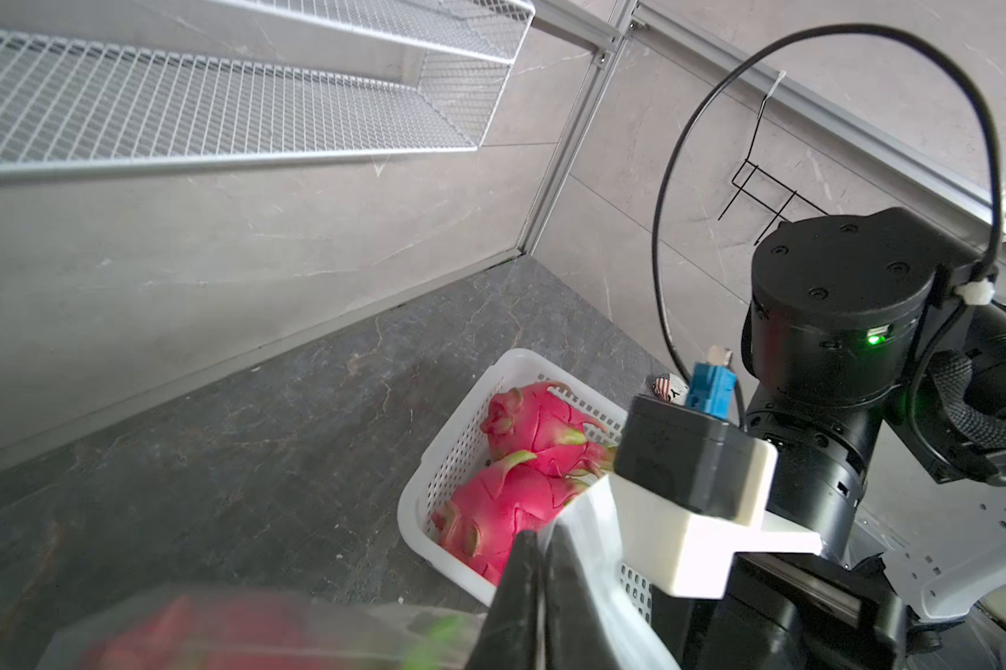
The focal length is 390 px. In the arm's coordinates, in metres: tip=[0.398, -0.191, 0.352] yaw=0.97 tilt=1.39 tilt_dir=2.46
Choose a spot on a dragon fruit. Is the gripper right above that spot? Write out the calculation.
Dragon fruit: at (509, 499)
Going straight down, the gripper lands at: (541, 553)
Gap right in the picture ≈ 0.058 m (measured in the arm's xy plane; from this camera angle, the point appears left of the landing spot)
Gap up in the picture ≈ 0.145 m
Picture right, in the arm's axes = (cos(yaw), sin(yaw)) = (cos(0.97), sin(0.97)) = (0.565, 0.825)
Picture up, in the arm's axes = (-sin(yaw), cos(yaw)) = (-0.825, 0.565)
Move = gap right · picture right + gap up · picture up = 0.058 · (0.565, 0.825) + 0.145 · (-0.825, 0.565) = (-0.087, 0.130) m
Target = tip + move = (0.398, -0.191) + (-0.087, 0.130) = (0.311, -0.061) m
Distance to move = √((-0.087)² + 0.130²) = 0.156 m
Lined up (within 0.02 m)? 0.156 ≥ 0.02, so no
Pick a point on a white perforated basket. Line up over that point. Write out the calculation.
White perforated basket: at (455, 456)
Going straight down, the gripper lands at: (541, 553)
Gap right in the picture ≈ 0.006 m (measured in the arm's xy plane; from this camera angle, the point appears left of the landing spot)
Gap up in the picture ≈ 0.186 m
Picture right, in the arm's axes = (cos(yaw), sin(yaw)) = (cos(0.97), sin(0.97)) = (0.565, 0.825)
Picture up, in the arm's axes = (-sin(yaw), cos(yaw)) = (-0.825, 0.565)
Move = gap right · picture right + gap up · picture up = 0.006 · (0.565, 0.825) + 0.186 · (-0.825, 0.565) = (-0.150, 0.110) m
Target = tip + move = (0.398, -0.191) + (-0.150, 0.110) = (0.248, -0.081) m
Distance to move = √((-0.150)² + 0.110²) = 0.186 m
Already lined up (within 0.02 m)? 0.186 ≥ 0.02, so no
